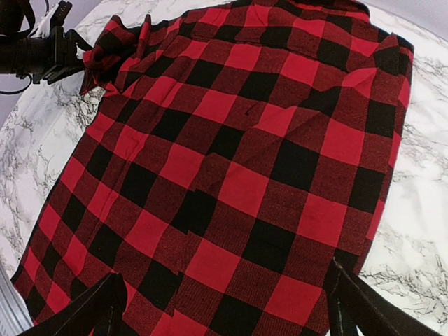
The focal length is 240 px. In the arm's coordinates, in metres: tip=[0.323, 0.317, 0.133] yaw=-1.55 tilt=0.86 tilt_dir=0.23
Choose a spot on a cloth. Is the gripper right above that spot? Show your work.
Cloth: pixel (231, 166)
Where the gripper would land: (250, 272)
Gap right in the image: about -0.013 m
Gap up in the image: about 0.096 m
Image right, in the arm's axes = (cos(yaw), sin(yaw)) = (cos(-1.55), sin(-1.55)) = (0.021, -1.000)
Image up, in the arm's axes = (-sin(yaw), cos(yaw)) = (1.000, 0.021)
Move = gap right * image right + gap up * image up = -0.013 * (0.021, -1.000) + 0.096 * (1.000, 0.021) = (0.096, 0.015) m
Goal = tip + move = (0.323, 0.317) + (0.096, 0.015) = (0.419, 0.332) m
Length of the move = sqrt(0.096^2 + 0.015^2) = 0.097 m
Lined up (within 0.02 m)? 0.097 >= 0.02, so no
